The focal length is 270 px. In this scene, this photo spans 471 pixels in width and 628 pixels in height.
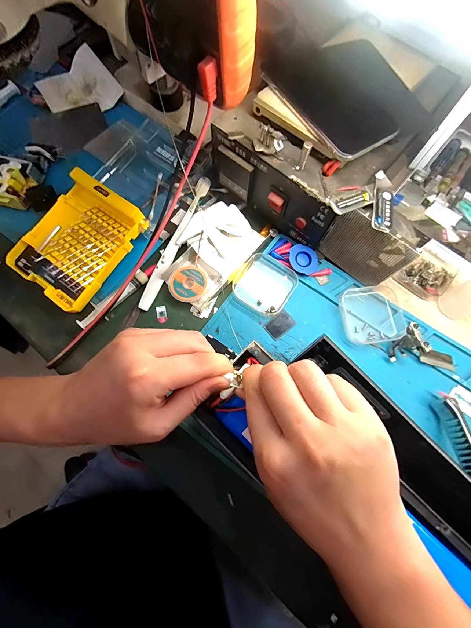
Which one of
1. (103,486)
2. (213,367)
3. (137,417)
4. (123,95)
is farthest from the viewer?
(103,486)

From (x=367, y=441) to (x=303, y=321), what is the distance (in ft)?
0.57

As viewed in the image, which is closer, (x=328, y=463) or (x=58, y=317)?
(x=328, y=463)

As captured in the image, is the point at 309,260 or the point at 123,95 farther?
the point at 123,95

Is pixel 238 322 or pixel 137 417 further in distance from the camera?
pixel 238 322

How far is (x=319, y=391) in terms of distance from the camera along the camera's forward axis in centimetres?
15.4

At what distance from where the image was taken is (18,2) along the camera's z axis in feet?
0.64

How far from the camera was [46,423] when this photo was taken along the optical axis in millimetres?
190

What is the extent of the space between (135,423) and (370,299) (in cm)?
27.7

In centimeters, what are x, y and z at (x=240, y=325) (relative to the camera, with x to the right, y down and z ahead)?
(0.5, 1.3, 30.1)

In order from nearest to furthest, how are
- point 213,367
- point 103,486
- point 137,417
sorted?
point 137,417, point 213,367, point 103,486

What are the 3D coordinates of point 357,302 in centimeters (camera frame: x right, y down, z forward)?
(14.2, -1.3, 31.0)

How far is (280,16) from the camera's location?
0.954 feet

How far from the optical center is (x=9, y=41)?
20.2 cm

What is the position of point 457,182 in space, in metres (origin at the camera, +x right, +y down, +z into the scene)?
(0.287, -0.170, 0.344)

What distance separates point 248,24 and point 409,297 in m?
0.30

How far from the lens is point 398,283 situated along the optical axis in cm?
32.6

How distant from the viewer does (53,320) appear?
30.0 centimetres

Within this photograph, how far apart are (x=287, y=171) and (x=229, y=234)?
0.10m

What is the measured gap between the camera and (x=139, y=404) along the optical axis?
0.565 feet

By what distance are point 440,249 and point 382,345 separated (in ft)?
0.50

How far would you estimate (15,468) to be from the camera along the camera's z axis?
0.96 meters

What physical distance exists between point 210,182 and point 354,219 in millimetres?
187
